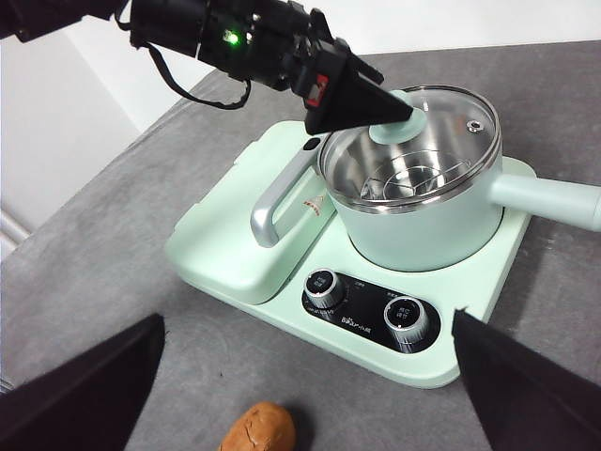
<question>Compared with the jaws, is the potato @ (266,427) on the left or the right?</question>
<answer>left</answer>
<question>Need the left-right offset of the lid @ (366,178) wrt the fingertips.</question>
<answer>5.7 centimeters right</answer>
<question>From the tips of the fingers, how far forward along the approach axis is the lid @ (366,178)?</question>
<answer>around 29.6 centimeters</answer>
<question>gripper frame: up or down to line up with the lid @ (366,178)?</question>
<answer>down</answer>
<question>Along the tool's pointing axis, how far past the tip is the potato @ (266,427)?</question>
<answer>around 16.2 centimeters</answer>
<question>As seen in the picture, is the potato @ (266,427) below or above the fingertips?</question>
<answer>below</answer>
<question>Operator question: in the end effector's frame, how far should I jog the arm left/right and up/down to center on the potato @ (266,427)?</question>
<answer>3.5 centimeters left, 21.1 centimeters down</answer>
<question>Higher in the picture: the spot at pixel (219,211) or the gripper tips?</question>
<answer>the spot at pixel (219,211)</answer>
